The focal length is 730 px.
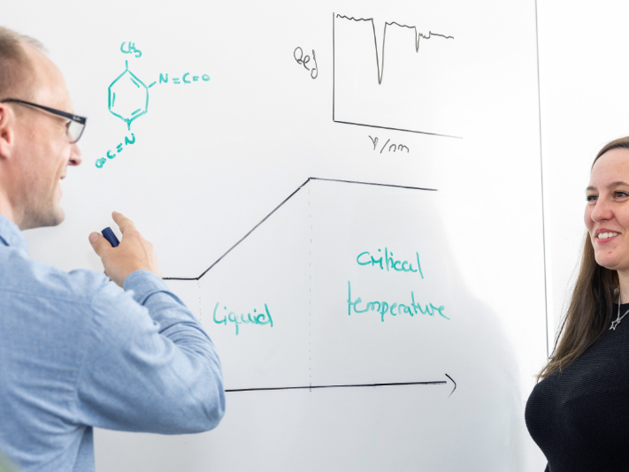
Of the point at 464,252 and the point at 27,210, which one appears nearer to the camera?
the point at 27,210

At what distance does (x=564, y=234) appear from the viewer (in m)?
1.68

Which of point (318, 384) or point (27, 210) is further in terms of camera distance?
point (318, 384)

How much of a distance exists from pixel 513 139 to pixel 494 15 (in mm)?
266

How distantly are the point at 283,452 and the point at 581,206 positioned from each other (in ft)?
2.96

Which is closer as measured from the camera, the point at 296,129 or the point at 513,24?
the point at 296,129

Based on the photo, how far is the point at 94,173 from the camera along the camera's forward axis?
124 cm

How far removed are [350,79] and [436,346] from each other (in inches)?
21.9

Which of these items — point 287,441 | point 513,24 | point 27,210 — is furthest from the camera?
point 513,24

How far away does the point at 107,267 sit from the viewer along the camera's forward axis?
3.59ft

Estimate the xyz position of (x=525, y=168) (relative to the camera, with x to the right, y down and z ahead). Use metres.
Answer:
(0.46, -0.15, 1.63)

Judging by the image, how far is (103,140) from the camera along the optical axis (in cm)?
125

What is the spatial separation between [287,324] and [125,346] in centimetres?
58

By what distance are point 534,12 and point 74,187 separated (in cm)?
107

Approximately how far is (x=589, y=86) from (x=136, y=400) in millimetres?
1377

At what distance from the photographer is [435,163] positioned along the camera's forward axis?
1516 mm

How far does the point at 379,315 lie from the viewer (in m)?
1.42

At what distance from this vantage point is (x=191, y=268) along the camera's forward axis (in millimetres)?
1284

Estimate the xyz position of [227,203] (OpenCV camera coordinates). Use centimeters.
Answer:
(-16, -6, 132)

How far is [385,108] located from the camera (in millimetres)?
1469

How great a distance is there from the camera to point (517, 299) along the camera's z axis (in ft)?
5.23

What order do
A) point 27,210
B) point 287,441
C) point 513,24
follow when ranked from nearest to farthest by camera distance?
point 27,210, point 287,441, point 513,24

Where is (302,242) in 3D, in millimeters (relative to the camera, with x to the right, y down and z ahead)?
(-22, 14, 1372)
